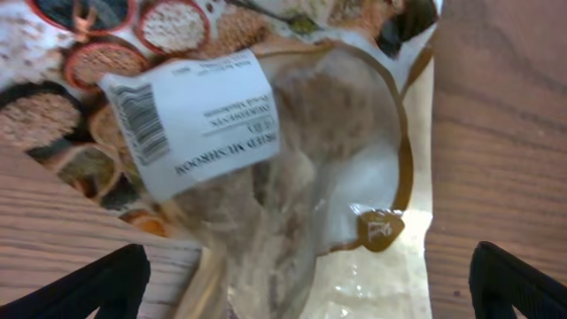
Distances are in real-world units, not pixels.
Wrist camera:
Now find how far point <507, 216> is from point <529, 214>.
1.2 cm
Tell me how far into the scene point <368, 230> sits, measured from the camera.
a. 8.9 cm
b. 22.1 cm
c. 14.0 cm
d. 34.9 cm
c
Along the viewing direction, how far away is point <148, 301>?
a. 13.8 cm
b. 24.1 cm
c. 42.2 cm
d. 73.7 cm
a
Point <148, 301> from point <60, 306>, distance?
a. 8.8 cm
b. 18.5 cm
c. 12.8 cm
d. 26.7 cm
a
distance camera point <550, 302>
a. 6.1 cm
b. 10.9 cm
a
Going by depth from the camera, is point <529, 214> the nearer one relative to point <60, 306>?
a. Yes
b. No
b
